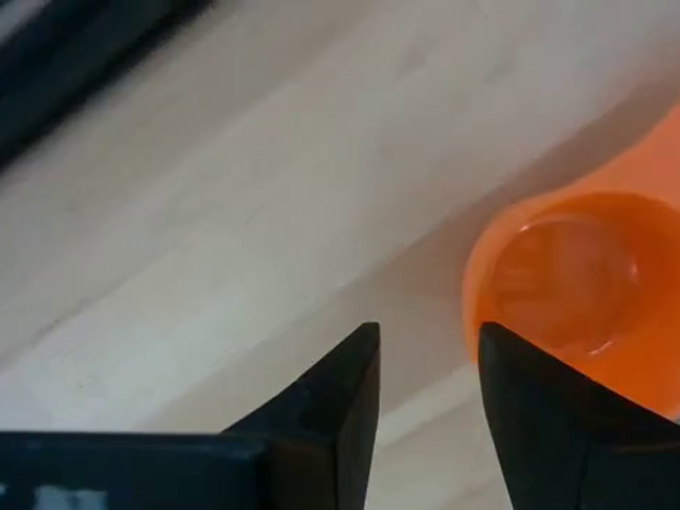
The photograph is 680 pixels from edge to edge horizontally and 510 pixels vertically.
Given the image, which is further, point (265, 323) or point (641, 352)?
point (265, 323)

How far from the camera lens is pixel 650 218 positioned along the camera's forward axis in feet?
0.395

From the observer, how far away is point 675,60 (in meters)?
0.133

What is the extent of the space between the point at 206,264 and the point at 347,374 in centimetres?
9.7

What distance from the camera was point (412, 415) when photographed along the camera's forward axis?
6.40 inches

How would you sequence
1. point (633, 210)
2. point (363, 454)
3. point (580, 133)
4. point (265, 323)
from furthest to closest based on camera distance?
point (265, 323)
point (580, 133)
point (633, 210)
point (363, 454)

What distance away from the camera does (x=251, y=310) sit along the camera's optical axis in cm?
16.2

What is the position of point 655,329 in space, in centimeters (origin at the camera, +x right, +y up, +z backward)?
(9.8, -2.3, -13.2)

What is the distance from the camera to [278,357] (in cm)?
16.4

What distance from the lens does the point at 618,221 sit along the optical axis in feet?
0.433

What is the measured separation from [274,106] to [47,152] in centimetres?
7.7

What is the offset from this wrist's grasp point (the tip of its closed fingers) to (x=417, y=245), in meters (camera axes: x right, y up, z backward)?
(0.005, 0.023, -0.044)

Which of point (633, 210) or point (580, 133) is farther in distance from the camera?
point (580, 133)

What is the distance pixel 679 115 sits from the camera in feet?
0.362

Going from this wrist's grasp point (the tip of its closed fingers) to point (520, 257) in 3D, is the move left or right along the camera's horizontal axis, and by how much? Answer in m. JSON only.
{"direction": "right", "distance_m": 0.039}

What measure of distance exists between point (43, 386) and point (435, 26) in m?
0.184

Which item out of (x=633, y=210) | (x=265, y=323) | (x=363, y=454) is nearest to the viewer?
(x=363, y=454)

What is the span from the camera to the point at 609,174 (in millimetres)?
111

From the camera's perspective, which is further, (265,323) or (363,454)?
(265,323)

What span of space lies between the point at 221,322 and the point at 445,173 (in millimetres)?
92

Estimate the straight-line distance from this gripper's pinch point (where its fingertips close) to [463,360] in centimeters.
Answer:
5.7

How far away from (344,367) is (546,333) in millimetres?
98

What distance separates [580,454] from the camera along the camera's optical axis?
0.057 metres

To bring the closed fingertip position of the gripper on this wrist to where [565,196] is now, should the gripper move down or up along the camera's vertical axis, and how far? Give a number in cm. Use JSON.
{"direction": "up", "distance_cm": 3.5}

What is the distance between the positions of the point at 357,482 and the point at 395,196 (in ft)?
0.311

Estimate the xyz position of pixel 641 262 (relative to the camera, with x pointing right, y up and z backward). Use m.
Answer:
(0.097, -0.002, -0.138)

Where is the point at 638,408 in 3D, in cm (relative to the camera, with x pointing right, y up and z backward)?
(4.3, -2.2, -6.1)
